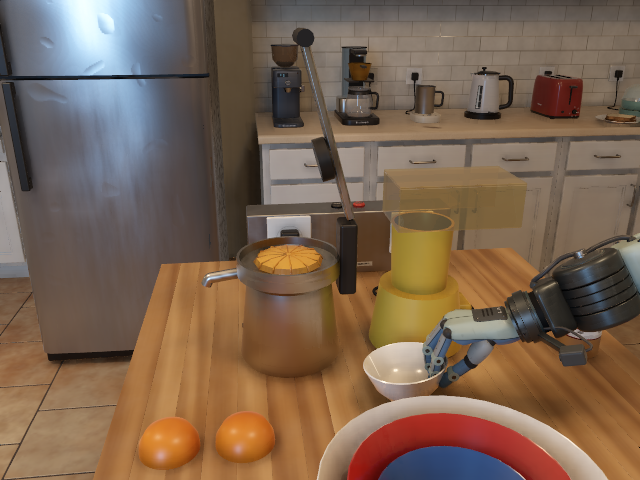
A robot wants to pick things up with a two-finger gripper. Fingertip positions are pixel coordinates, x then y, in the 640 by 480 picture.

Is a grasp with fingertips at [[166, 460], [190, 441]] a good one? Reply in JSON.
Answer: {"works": false, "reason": "too_narrow"}

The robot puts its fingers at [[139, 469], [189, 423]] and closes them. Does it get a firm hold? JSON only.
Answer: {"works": true}

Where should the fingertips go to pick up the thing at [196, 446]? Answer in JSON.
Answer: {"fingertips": [[129, 455], [208, 439]]}

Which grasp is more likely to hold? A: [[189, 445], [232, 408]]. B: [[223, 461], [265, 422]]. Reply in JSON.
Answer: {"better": "B", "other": "misses"}

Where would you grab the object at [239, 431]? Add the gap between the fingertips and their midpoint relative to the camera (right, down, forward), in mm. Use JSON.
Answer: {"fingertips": [[207, 445], [282, 437]], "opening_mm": 89, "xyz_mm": [-89, 241, 707]}

